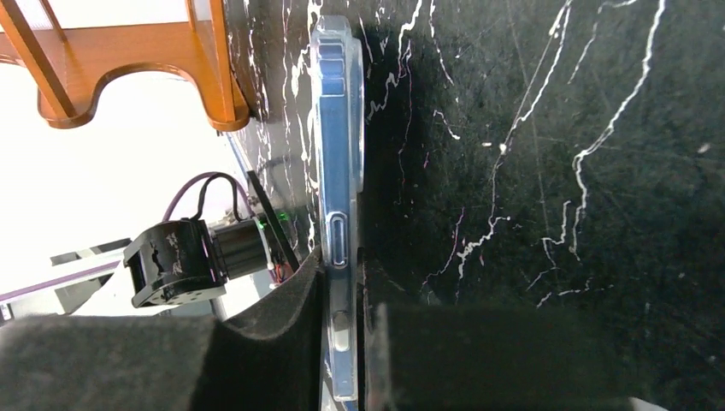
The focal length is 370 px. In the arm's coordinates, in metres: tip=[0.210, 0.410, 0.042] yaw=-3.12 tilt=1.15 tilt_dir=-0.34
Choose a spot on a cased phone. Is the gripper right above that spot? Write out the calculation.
Cased phone: pixel (339, 154)
Going straight down, the gripper lands at: (395, 237)
Error right in the image ≈ 0.022 m (as if seen from straight overhead; perspective puts the point's pixel left of the landing spot)
Error up in the image ≈ 0.053 m
Image right, in the arm's axes = (cos(yaw), sin(yaw)) = (cos(-3.12), sin(-3.12)) = (-1.000, -0.022)
Image up, in the arm's axes = (-sin(yaw), cos(yaw)) = (0.022, -1.000)
Move = error right * image right + error up * image up = 0.022 * (-1.000, -0.022) + 0.053 * (0.022, -1.000) = (-0.021, -0.053) m
New position = tip + move = (0.210, 0.410) + (-0.021, -0.053) = (0.189, 0.357) m
Length of the move = sqrt((-0.021)^2 + (-0.053)^2) = 0.057 m
Lined up (within 0.02 m)? 0.057 >= 0.02, so no
